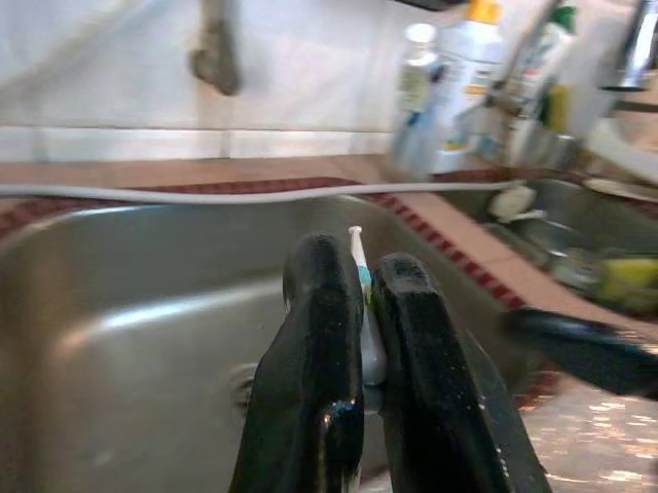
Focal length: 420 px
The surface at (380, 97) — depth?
It's about 23.0 in away.
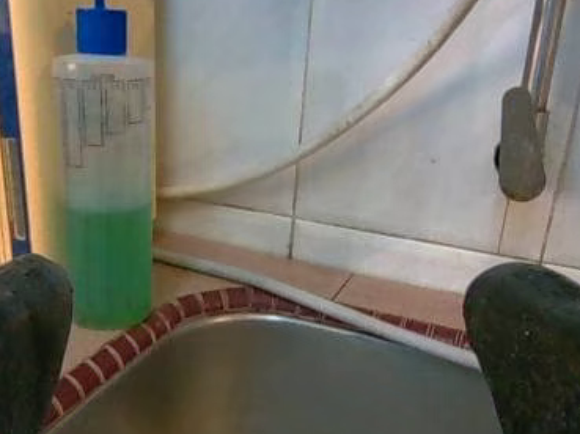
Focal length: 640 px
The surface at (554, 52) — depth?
It's about 16.5 in away.
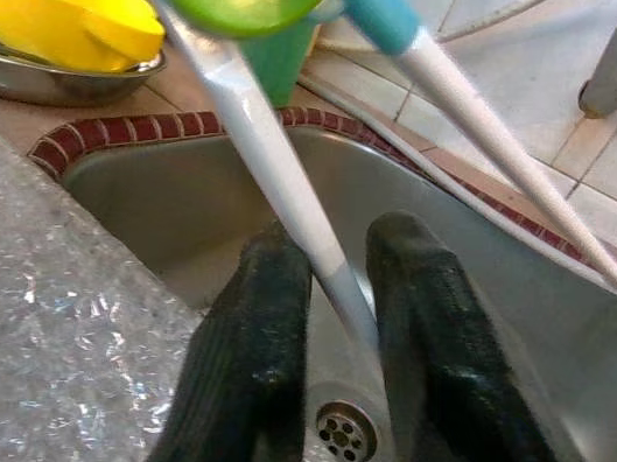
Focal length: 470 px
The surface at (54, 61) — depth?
It's about 10.4 in away.
